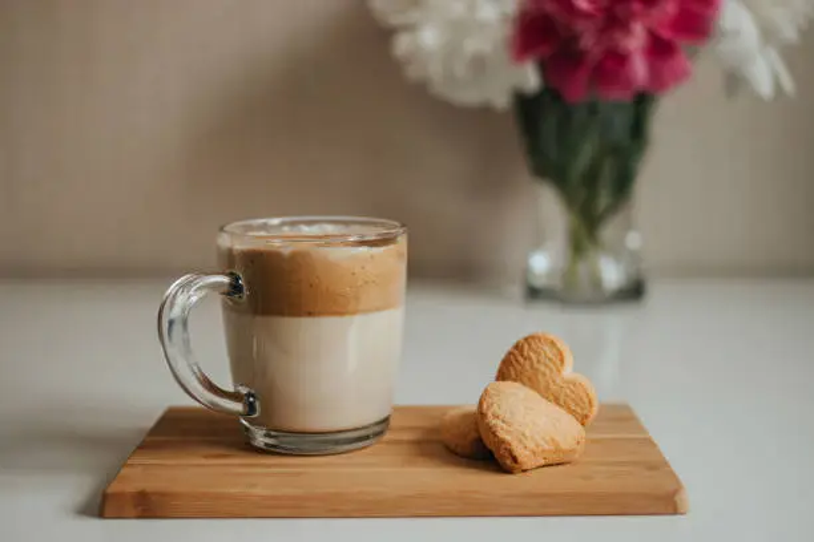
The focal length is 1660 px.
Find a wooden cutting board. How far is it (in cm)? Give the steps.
Pixel: (385, 477)
Edges: (117, 477), (680, 481)
Size in pixels = √((680 - 117)² + (481 - 477)²) = 563 px
Physical size ≈ 23.7 cm
Distance = focal length × physical size / size in pixels = 1660 × 23.7 / 563 = 69.9 cm
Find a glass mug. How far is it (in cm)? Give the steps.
Pixel: (299, 328)
Edges: (262, 448), (337, 217)
Size in pixels = √((337 - 262)² + (448 - 217)²) = 243 px
Physical size ≈ 10.9 cm
Distance = focal length × physical size / size in pixels = 1660 × 10.9 / 243 = 74.5 cm
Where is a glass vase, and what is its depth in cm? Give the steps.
Pixel: (584, 255)
Edges: (538, 237), (644, 279)
Size in pixels = √((644 - 538)² + (279 - 237)²) = 114 px
Physical size ≈ 8.0 cm
Distance = focal length × physical size / size in pixels = 1660 × 8.0 / 114 = 116.5 cm
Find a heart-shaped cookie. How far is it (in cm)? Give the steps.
Pixel: (549, 375)
Edges: (512, 347), (597, 411)
Size in pixels = √((597 - 512)² + (411 - 347)²) = 106 px
Physical size ≈ 4.9 cm
Distance = focal length × physical size / size in pixels = 1660 × 4.9 / 106 = 76.7 cm
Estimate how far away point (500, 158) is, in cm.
125.8
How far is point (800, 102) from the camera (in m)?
1.252
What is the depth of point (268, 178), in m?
1.258
